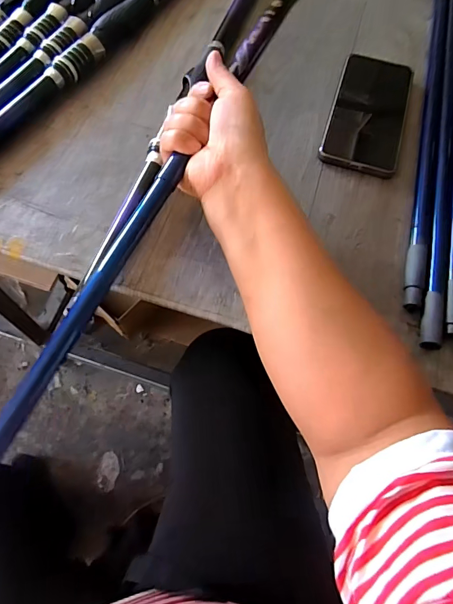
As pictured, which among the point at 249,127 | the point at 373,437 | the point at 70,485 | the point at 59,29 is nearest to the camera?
the point at 373,437

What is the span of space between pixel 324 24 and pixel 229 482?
56.2cm

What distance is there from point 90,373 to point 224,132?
0.95m

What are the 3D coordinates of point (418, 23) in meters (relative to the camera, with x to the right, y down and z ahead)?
(0.241, -0.350, 0.493)

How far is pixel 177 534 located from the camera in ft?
1.50

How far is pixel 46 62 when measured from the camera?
40.9cm

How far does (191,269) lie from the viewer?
34.5cm

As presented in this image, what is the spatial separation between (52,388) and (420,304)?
981mm

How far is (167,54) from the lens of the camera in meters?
0.46

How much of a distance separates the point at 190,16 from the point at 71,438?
37.36 inches

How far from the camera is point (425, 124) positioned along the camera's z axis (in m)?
0.42

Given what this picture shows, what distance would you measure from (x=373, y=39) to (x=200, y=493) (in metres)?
0.58

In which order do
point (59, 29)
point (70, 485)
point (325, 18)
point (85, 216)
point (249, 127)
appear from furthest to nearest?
point (70, 485) → point (325, 18) → point (59, 29) → point (85, 216) → point (249, 127)

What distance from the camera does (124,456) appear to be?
1.02 m

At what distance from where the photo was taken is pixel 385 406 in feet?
0.81

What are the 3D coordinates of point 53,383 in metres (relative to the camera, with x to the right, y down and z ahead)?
(-0.462, 0.215, 1.071)

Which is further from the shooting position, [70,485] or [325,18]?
[70,485]

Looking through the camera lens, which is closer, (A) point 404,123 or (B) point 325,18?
(A) point 404,123

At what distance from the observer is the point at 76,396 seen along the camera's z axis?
1.06 m

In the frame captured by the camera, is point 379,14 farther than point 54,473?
No

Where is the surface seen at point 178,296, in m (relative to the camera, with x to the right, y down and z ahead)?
(-0.040, -0.005, 0.333)

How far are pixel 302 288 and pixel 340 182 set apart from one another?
0.576 ft

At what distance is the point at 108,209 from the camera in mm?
365
